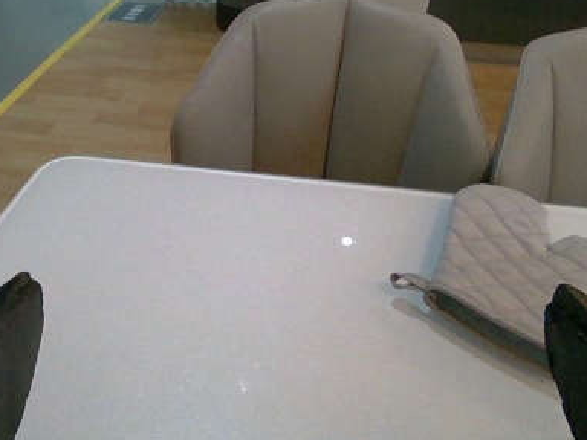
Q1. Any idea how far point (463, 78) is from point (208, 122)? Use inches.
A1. 13.9 in

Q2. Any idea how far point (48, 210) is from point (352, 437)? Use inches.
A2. 17.4 in

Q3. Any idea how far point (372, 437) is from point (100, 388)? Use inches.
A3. 8.7 in

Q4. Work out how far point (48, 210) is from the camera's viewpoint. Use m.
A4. 0.709 m

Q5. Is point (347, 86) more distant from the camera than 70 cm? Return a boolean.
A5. True

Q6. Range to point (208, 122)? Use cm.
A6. 85.3 cm

